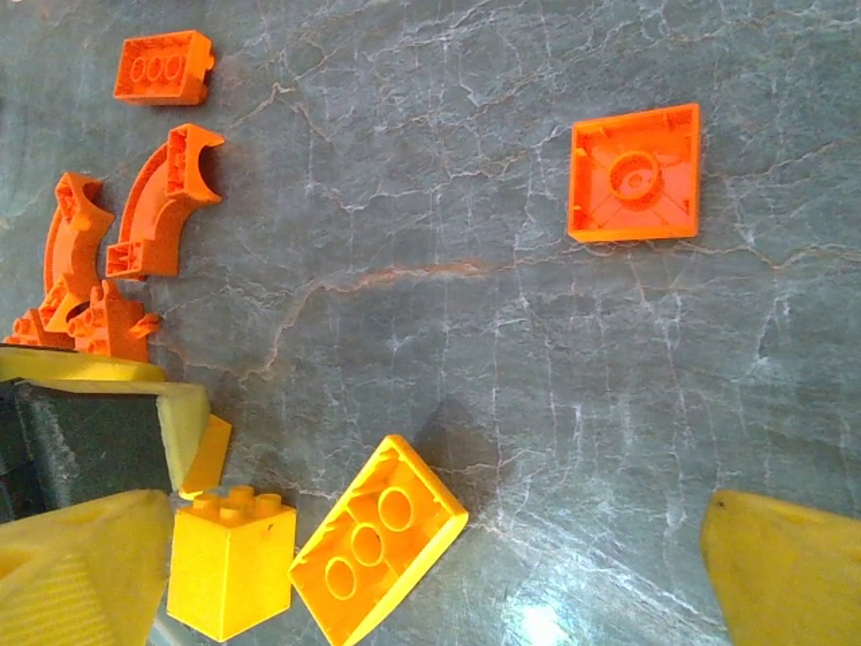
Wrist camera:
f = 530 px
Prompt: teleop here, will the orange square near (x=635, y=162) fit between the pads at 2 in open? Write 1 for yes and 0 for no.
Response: 1

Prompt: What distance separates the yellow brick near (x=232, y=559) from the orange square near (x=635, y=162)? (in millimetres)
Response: approximately 180 mm

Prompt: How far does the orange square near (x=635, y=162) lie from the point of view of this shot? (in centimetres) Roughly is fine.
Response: approximately 14 cm

